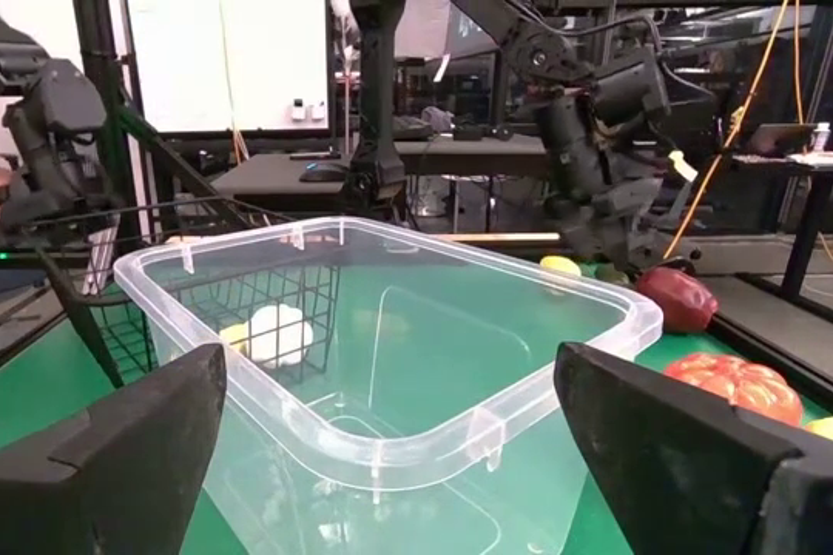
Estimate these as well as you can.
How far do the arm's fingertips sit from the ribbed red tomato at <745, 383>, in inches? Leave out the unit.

13.5

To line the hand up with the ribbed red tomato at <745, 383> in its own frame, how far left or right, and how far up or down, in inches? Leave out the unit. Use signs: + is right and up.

10.0, -4.9

